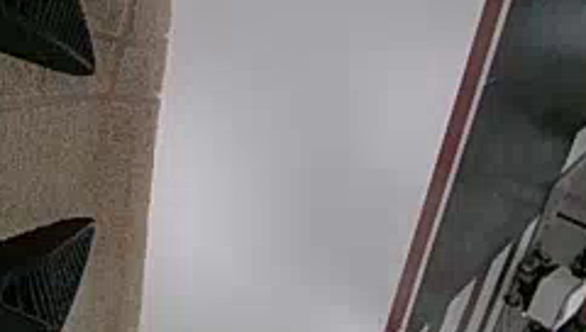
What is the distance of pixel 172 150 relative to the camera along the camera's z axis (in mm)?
289

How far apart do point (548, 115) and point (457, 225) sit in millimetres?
1522

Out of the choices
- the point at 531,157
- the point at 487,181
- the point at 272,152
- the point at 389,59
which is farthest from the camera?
the point at 531,157

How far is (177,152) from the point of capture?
11.53 inches

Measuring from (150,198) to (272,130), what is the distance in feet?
0.321

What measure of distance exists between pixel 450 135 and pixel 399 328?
145.4 cm

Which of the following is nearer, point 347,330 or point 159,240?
point 159,240

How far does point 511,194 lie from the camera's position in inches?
184.62

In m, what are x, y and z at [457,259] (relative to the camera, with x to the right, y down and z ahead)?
(1.279, 0.728, 4.166)

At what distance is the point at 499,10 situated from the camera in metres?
2.817

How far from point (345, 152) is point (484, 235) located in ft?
14.421

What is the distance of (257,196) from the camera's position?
368mm

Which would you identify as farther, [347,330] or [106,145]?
[347,330]

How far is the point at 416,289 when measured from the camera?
364.0 centimetres

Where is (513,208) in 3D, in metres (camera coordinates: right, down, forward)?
(2.051, 0.394, 4.967)

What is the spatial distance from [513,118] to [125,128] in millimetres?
3977

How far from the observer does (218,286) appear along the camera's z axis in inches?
14.87

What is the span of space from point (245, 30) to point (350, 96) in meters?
0.137

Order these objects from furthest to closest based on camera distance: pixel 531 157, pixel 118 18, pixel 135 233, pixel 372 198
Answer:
pixel 531 157 → pixel 372 198 → pixel 135 233 → pixel 118 18

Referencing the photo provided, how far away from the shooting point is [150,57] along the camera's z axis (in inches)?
9.80

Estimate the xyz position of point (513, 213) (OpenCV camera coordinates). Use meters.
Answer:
(2.088, 0.447, 5.056)

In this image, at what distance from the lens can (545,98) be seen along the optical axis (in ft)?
14.103

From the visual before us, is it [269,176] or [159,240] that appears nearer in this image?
[159,240]
